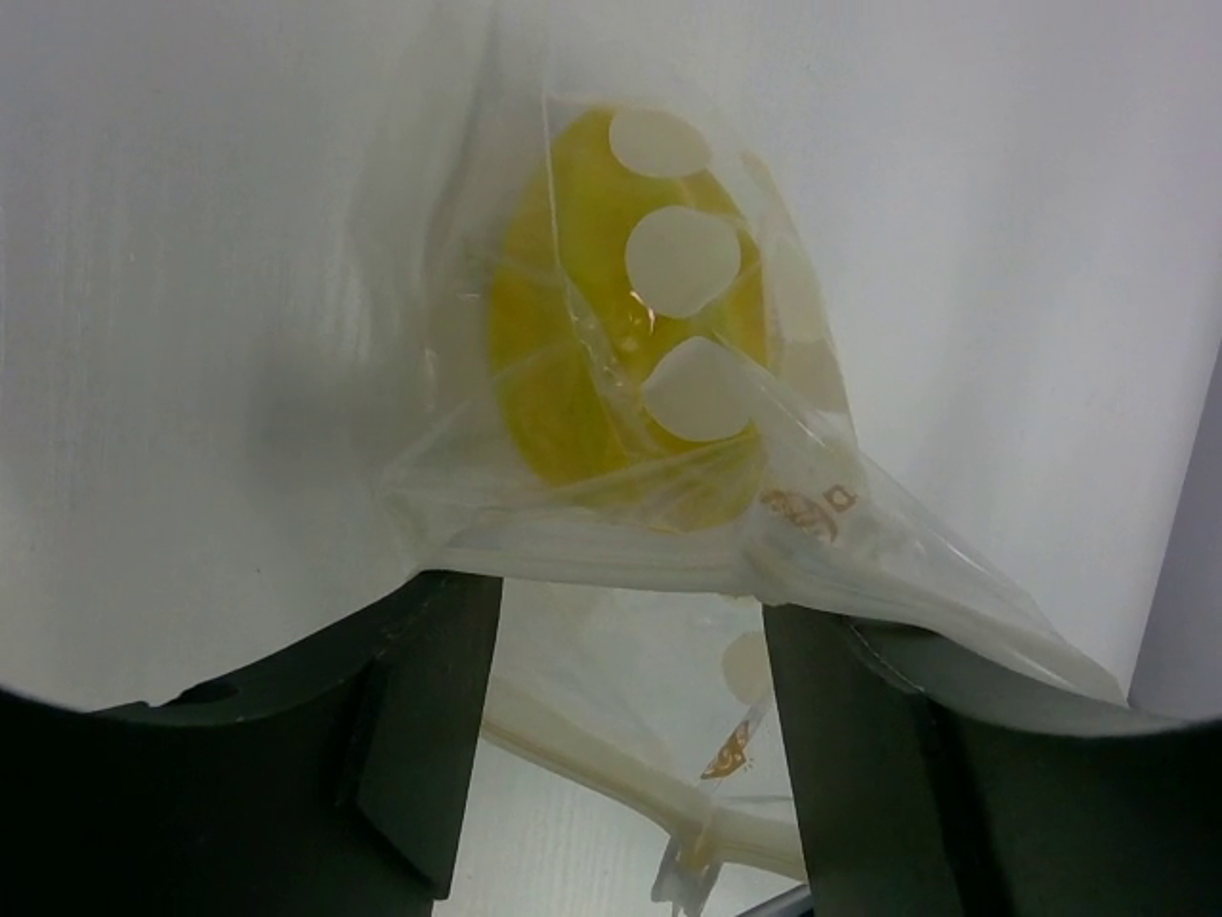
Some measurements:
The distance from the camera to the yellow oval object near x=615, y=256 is 14.4 cm.
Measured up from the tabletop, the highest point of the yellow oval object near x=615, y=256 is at 6.0 cm.
